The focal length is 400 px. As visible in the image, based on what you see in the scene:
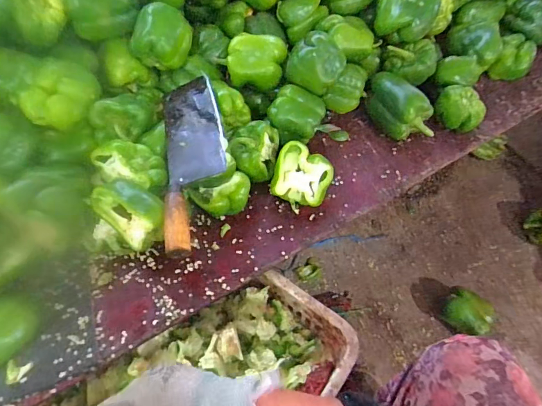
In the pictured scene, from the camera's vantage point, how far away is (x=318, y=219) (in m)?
0.616

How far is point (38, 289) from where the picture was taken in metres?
0.527

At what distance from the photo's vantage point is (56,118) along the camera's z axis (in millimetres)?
545

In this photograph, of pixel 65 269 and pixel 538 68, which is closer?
pixel 65 269

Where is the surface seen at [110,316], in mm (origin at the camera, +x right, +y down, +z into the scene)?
(-211, 150, 519)

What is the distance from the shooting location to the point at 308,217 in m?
0.621

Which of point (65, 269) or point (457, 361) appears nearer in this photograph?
point (457, 361)

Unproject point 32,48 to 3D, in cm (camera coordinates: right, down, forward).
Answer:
(-34.3, -22.2, 56.9)

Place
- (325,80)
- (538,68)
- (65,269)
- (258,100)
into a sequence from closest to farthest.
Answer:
(65,269), (325,80), (258,100), (538,68)

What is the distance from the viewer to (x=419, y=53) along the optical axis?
708 mm

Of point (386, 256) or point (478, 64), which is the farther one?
point (386, 256)

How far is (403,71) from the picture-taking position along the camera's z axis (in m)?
0.716

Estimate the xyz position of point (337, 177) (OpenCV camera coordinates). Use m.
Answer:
(0.112, -0.044, 0.668)

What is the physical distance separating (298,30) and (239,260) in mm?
429

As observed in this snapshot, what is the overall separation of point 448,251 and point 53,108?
2.877 ft

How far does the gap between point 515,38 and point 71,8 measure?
0.849 metres

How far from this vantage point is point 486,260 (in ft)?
3.112

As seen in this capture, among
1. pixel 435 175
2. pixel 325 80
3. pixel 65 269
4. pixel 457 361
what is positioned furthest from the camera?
pixel 435 175

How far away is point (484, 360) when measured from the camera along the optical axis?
34.5cm

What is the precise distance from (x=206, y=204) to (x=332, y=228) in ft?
0.633

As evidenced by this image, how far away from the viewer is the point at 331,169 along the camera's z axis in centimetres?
60.9

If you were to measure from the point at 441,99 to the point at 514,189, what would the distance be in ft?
1.811

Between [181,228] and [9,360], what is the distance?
0.259 m
